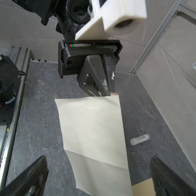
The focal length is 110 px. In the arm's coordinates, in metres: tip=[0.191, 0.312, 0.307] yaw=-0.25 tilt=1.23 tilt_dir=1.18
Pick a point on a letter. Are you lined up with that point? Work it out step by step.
Letter: at (93, 127)
Going straight down, the gripper lands at: (59, 190)
Gap right in the image: about 0.004 m
Gap up in the image: about 0.045 m
Image right, in the arm's axes = (cos(yaw), sin(yaw)) = (cos(-0.25), sin(-0.25)) = (0.969, -0.247)
Image up, in the arm's axes = (-sin(yaw), cos(yaw)) = (0.247, 0.969)
Move = gap right * image right + gap up * image up = 0.004 * (0.969, -0.247) + 0.045 * (0.247, 0.969) = (0.015, 0.043) m
New position = tip + move = (0.191, 0.312) + (0.015, 0.043) = (0.206, 0.355) m
Distance to move = sqrt(0.015^2 + 0.043^2) = 0.046 m
Lined up (within 0.02 m)? 0.046 >= 0.02, so no
